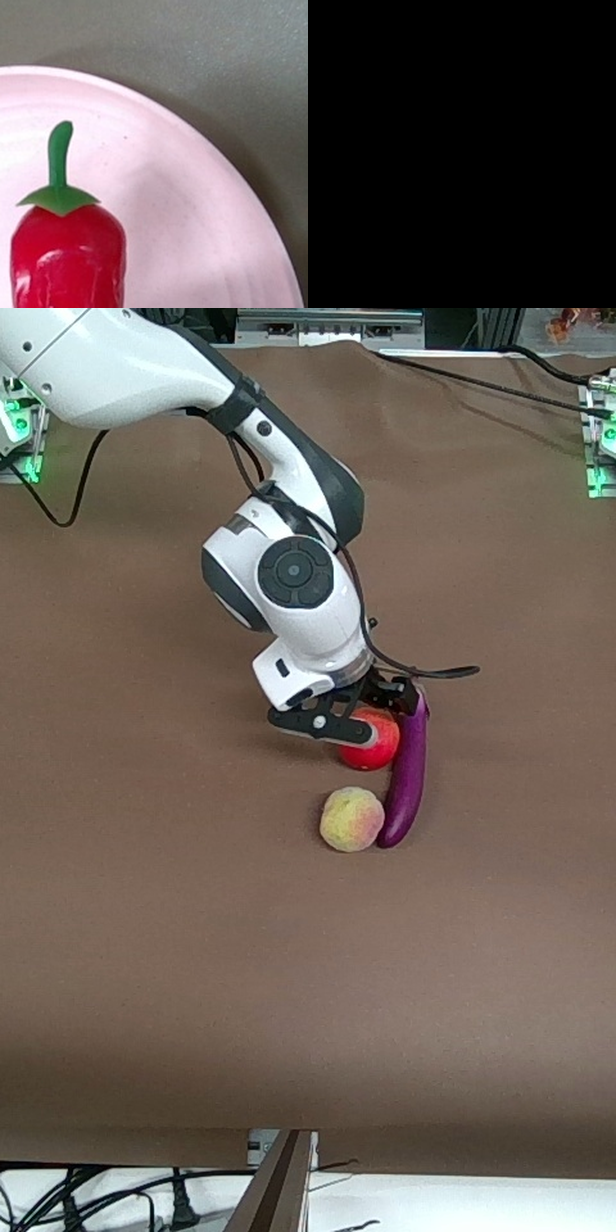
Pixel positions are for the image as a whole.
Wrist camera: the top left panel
1. Camera-to-chili @ (66, 287) range? Give it in metres. Reply in plain English.
The chili @ (66, 287) lies at roughly 0.127 metres from the camera.
2. Using depth, how far is the surface at (177, 246) from the chili @ (66, 287)? Give it in metres. Reply in plain English.
A straight line from the surface at (177, 246) to the chili @ (66, 287) would be 0.085 metres long.
3. Are the camera and the surface at (177, 246) more than 0.26 metres apart? (Y/N)
N
4. Tell me the distance from the viewpoint to the surface at (107, 42). Give it in metres. Reply in plain English.
In camera coordinates, the surface at (107, 42) has a depth of 0.208 metres.
5. Any idea how far the surface at (107, 42) is from the surface at (58, 195)? Give it in metres. Reply in plain English.
The distance of the surface at (107, 42) from the surface at (58, 195) is about 0.088 metres.
6. Depth to the surface at (147, 38), please. Give it in metres. Reply in plain English.
In this image, the depth of the surface at (147, 38) is roughly 0.205 metres.
7. For this image, determine the depth of the surface at (281, 216). Give it in metres. Reply in plain English.
The depth at the surface at (281, 216) is 0.203 metres.
8. I need to know: is the surface at (58, 195) nearer the camera than the surface at (293, 163) is? (Y/N)
Y
